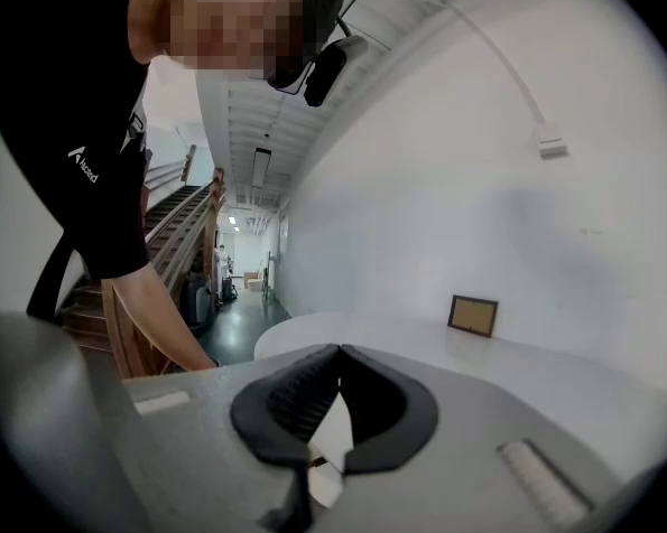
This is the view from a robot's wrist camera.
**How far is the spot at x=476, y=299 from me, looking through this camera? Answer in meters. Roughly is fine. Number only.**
0.4

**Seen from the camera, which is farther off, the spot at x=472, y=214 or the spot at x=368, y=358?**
spot at x=472, y=214

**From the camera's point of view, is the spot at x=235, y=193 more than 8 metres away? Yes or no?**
No

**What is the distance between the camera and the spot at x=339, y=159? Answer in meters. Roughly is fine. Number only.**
1.4

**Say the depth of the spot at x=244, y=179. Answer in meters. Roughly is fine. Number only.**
3.2

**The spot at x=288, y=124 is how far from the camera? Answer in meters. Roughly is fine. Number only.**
1.7

